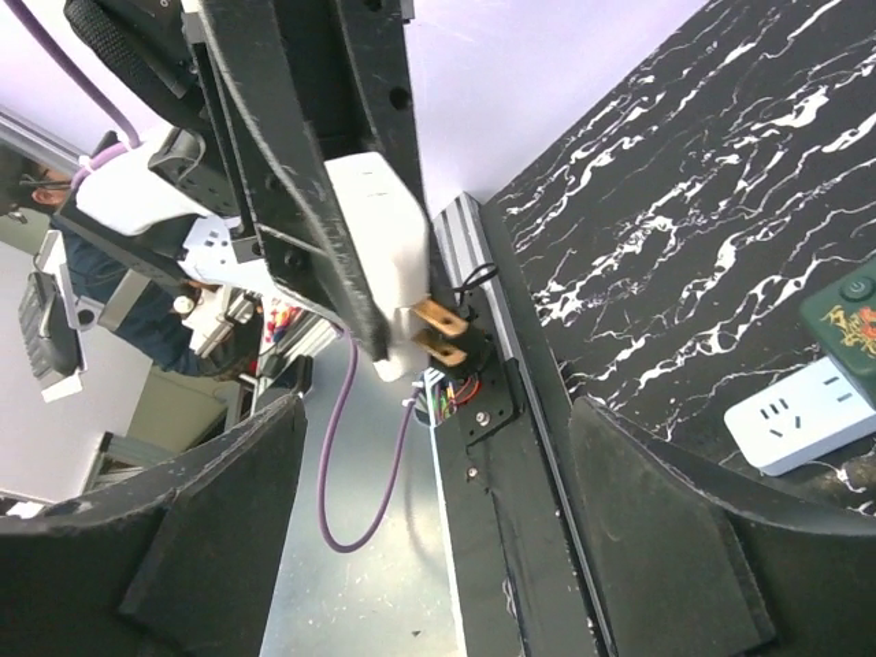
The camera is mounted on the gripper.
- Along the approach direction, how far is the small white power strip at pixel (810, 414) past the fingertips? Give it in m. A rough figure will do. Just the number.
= 0.09
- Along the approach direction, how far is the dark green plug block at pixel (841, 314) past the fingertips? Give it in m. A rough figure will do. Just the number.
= 0.10
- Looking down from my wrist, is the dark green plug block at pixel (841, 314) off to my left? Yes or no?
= no
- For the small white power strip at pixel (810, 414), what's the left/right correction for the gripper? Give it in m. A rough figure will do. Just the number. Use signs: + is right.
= +0.22
